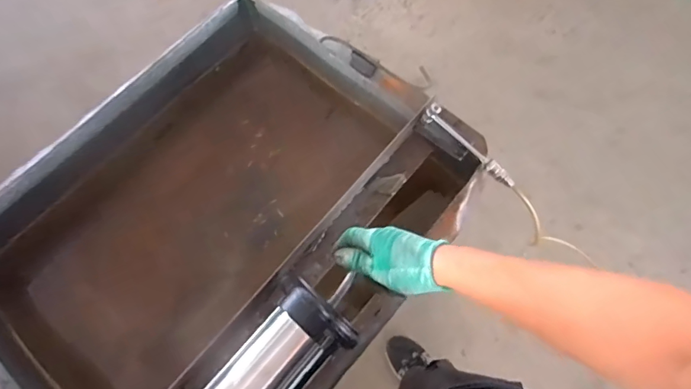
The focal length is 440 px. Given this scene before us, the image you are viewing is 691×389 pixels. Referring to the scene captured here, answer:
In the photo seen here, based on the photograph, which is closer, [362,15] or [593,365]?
[593,365]

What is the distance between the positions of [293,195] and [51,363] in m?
0.485

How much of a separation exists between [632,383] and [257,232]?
0.640 meters

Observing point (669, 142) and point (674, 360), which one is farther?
point (669, 142)

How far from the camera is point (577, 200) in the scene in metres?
1.504

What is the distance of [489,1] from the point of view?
178.9cm

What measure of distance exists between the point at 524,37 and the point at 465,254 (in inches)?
60.83

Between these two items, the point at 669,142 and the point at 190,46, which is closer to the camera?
the point at 190,46

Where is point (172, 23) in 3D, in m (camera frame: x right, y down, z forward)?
(-0.583, -0.573, 1.442)

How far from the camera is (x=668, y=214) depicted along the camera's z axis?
1400 millimetres

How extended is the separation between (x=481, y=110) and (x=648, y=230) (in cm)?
67.2

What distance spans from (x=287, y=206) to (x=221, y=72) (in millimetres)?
297

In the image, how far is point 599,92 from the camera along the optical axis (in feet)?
5.514

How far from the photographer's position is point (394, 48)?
1669 millimetres

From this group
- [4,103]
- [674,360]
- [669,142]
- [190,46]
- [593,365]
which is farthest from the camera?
[669,142]

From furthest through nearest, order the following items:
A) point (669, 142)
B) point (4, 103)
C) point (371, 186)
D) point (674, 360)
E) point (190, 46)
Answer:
point (669, 142)
point (4, 103)
point (190, 46)
point (371, 186)
point (674, 360)

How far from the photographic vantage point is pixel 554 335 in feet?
1.349

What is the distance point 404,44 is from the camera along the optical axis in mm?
1649

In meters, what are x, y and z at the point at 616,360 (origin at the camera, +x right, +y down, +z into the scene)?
(0.230, 0.141, 0.379)

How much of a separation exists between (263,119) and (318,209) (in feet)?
0.722

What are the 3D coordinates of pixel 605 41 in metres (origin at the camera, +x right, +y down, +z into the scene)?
(1.025, -0.604, 1.715)

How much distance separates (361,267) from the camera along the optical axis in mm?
518

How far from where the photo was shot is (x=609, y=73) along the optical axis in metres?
1.687
